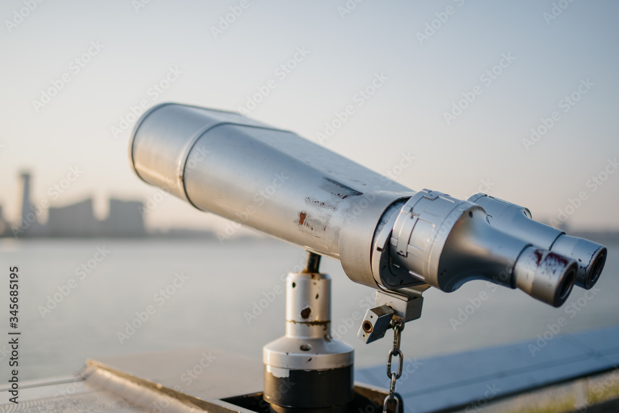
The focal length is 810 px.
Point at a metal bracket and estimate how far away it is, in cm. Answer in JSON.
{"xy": [391, 311], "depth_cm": 74.8}
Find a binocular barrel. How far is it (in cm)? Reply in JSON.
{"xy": [352, 207], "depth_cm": 72.3}
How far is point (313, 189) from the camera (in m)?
0.770
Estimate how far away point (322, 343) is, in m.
0.809
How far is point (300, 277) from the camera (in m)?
0.813
